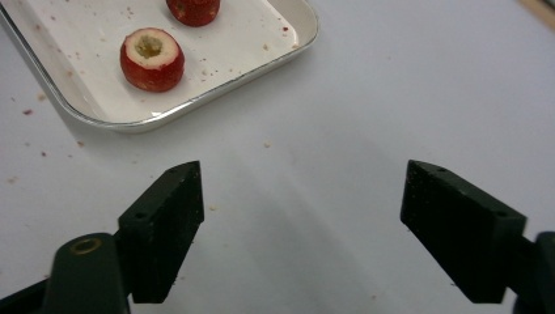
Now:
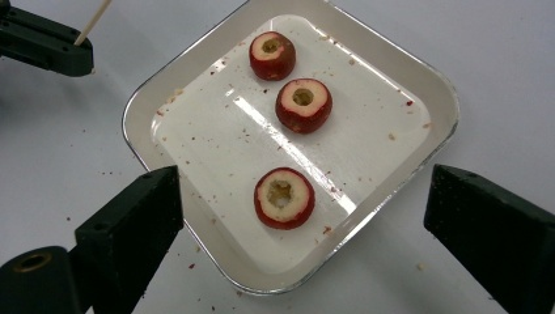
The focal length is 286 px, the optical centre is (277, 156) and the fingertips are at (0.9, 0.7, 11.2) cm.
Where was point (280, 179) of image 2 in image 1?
[152, 35]
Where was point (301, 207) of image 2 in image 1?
[168, 60]
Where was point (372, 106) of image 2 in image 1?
[255, 23]
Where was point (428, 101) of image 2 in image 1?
[299, 29]
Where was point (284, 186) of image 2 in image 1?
[156, 48]
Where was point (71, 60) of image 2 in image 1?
out of view
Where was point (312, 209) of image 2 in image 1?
[178, 71]
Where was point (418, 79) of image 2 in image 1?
[294, 9]
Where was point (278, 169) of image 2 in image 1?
[152, 28]
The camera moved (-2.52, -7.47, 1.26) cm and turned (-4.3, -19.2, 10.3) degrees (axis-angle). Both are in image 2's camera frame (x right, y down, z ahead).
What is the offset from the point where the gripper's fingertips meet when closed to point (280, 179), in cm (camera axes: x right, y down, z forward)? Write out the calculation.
In image 1: (152, 35)
Lens distortion: small
Without the rotation = (152, 35) rotated by (4.3, 19.2, -10.3) degrees = (233, 36)
Parallax in y = 36 − 179 = -143 px
Pixels from centre = 36 − 156 = -120 px
Depth = (focal length × move down − pixels from centre × move ahead) ÷ parallax = (286 × (-7.47) − (-120) × 1.26) ÷ (-143) = (-2136.42 − (-151.2)) ÷ (-143) = -1985.22 ÷ (-143) = 13.9 cm
Right of the camera = (x − centre x) × depth ÷ focal length = (280 − 277) × 13.9 ÷ 286 = 0.1 cm
Down from the camera = (y − centre y) × depth ÷ focal length = (179 − 156) × 13.9 ÷ 286 = 1.1 cm
From the fingertips = (right, down, depth) − fingertips = (0.1, 1.1, 13.9) − (0.9, 0.7, 11.2) = (-0.8, 0.4, 2.7) cm
Between the fingers? no
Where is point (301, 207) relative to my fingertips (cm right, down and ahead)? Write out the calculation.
In image 1: (168, 60)
Lens distortion: small
Without the rotation = (168, 60) rotated by (4.3, 19.2, -10.3) degrees = (251, 56)
Parallax in y = 56 − 207 = -151 px
Pixels from centre = 56 − 156 = -100 px
Depth = (focal length × move down − pixels from centre × move ahead) ÷ parallax = (286 × (-7.47) − (-100) × 1.26) ÷ (-151) = (-2136.42 − (-126)) ÷ (-151) = -2010.42 ÷ (-151) = 13.3 cm
Right of the camera = (x − centre x) × depth ÷ focal length = (301 − 277) × 13.3 ÷ 286 = 1.1 cm
Down from the camera = (y − centre y) × depth ÷ focal length = (207 − 156) × 13.3 ÷ 286 = 2.4 cm
From the fingertips = (right, down, depth) − fingertips = (1.1, 2.4, 13.3) − (0.9, 0.7, 11.2) = (0.2, 1.7, 2.1) cm
Between the fingers? no
